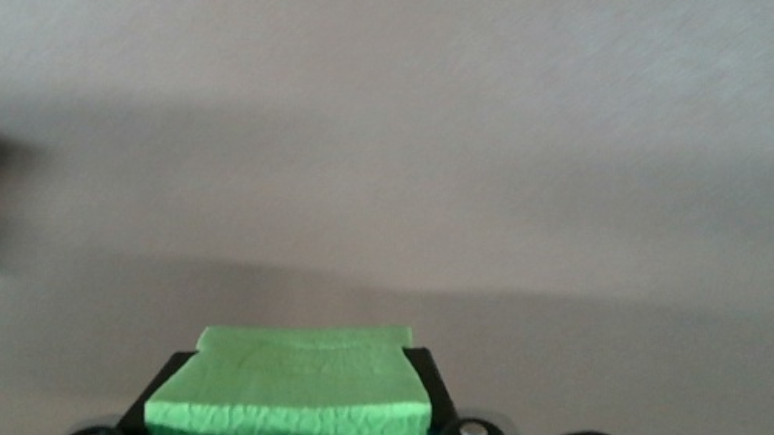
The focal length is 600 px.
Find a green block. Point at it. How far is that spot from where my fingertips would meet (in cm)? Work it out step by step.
Where the fingertips would meet: at (301, 372), depth ≈ 16.4 cm
Green block: at (286, 426), depth ≈ 11.9 cm
Ahead = object depth - fingertip depth = 11.9 - 16.4 = -4.5 cm
Right of the fingertips ≈ 0.0 cm
Down from the fingertips ≈ -0.5 cm
Total distance = √(ahead² + right² + down²) = √((-4.5)² + 0.0² + (-0.5)²) = 4.5 cm
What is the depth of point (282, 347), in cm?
15.8
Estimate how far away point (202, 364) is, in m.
0.145
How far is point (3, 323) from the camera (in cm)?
27.1
